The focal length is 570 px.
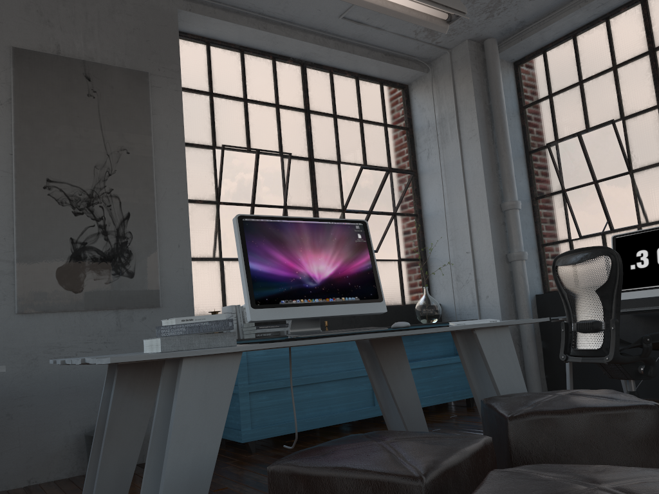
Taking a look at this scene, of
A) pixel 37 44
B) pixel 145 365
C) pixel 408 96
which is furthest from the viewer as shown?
pixel 408 96

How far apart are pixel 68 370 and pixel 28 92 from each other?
1.73m

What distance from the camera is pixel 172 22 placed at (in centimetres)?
416

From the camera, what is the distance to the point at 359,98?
549 cm

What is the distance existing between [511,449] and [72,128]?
324 cm

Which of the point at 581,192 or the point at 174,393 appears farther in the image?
the point at 581,192

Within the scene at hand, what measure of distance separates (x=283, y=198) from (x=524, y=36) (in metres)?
2.62

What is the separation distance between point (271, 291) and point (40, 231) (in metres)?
1.83

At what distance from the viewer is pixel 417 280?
5584mm

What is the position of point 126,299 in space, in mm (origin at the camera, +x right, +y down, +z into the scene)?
(-1305, 235, 3666)

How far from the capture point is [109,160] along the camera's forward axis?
3.74 m

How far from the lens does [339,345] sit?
4.06 meters

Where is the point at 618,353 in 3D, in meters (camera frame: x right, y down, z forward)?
(1.59, 0.50, 3.13)

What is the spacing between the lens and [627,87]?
4680 mm

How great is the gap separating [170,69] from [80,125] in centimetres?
81

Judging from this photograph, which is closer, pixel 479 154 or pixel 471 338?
pixel 471 338

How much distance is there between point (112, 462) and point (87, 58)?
2.69 meters

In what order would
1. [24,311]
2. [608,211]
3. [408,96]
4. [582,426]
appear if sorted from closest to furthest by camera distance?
[582,426], [24,311], [608,211], [408,96]

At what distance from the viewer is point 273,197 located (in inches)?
188

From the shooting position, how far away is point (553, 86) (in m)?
5.25

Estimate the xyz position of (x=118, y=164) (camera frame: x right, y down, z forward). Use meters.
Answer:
(-1.39, -0.65, 3.77)

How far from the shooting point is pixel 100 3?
388 centimetres

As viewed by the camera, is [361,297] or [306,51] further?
[306,51]
